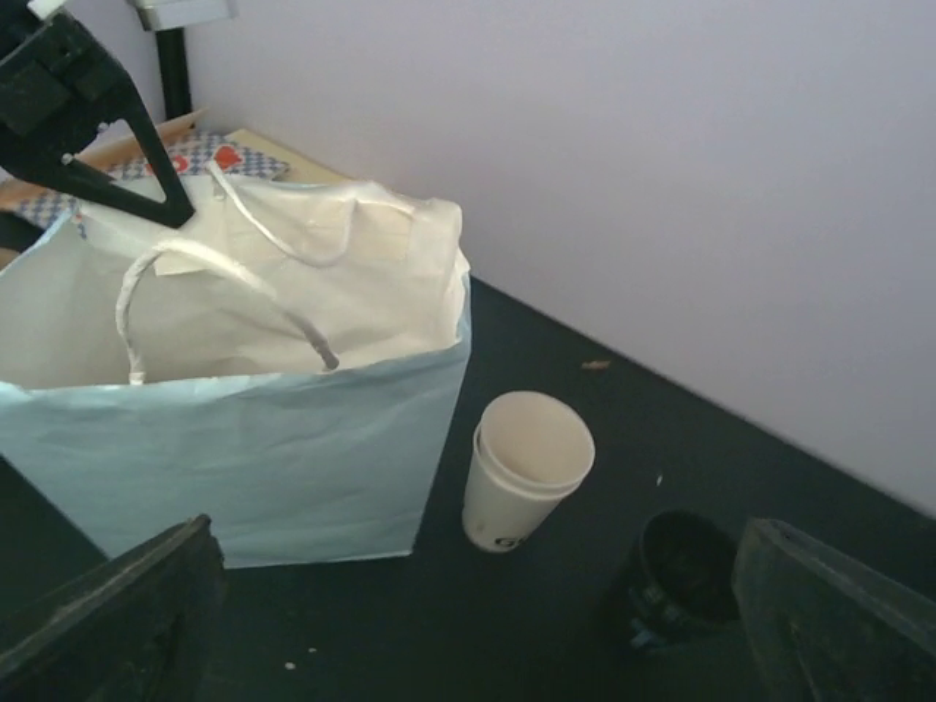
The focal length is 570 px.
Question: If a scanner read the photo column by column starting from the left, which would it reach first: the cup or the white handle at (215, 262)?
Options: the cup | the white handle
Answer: the white handle

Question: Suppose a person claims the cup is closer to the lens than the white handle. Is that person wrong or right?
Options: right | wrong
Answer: wrong

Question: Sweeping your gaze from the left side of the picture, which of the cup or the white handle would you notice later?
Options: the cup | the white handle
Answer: the cup

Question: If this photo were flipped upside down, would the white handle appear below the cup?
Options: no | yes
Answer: yes

